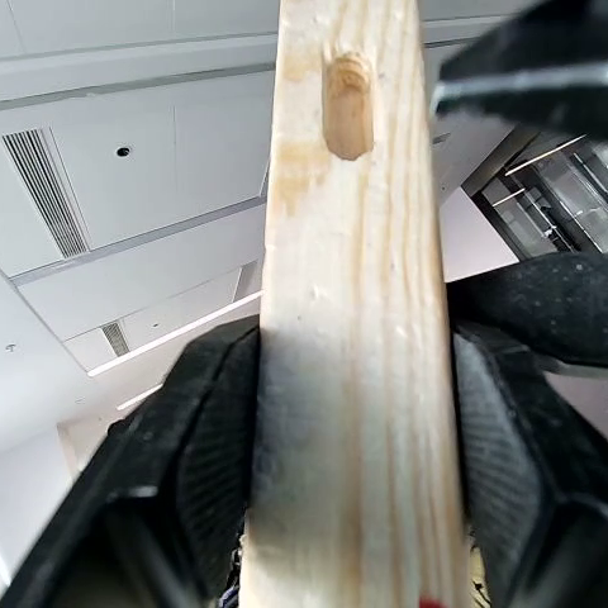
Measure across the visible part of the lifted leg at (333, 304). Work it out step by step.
True size ≈ 4.1 cm
Opposite edges: (261, 304), (446, 304)
Apparent size = 446 − 261 = 185 px
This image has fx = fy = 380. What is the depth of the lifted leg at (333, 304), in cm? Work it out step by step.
Distance from the camera = focal length × true size / apparent size = 380 × 4.1 / 185 = 8.4 cm
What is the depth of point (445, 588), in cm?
6.9
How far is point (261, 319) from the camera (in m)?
0.084
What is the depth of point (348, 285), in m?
0.083
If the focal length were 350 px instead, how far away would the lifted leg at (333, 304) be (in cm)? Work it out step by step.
Distance from the camera = focal length × true size / apparent size = 350 × 4.1 / 185 = 7.8 cm
